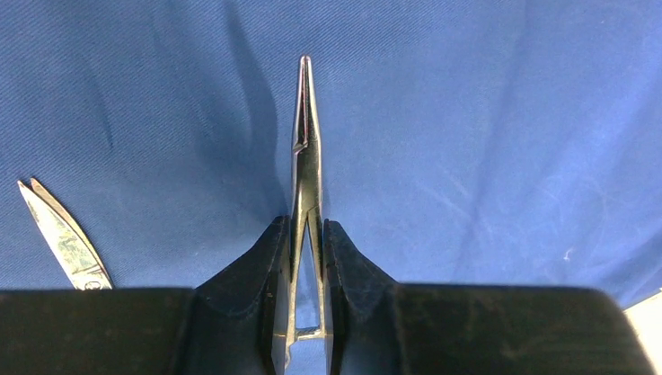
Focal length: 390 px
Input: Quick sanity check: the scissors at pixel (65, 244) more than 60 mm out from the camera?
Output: Yes.
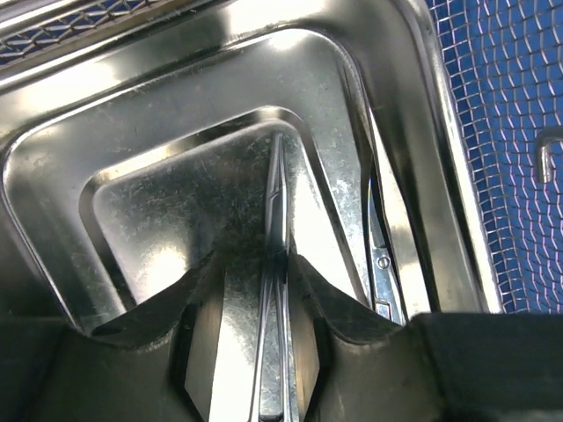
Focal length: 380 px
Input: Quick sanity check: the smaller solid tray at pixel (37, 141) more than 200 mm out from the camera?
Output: No.
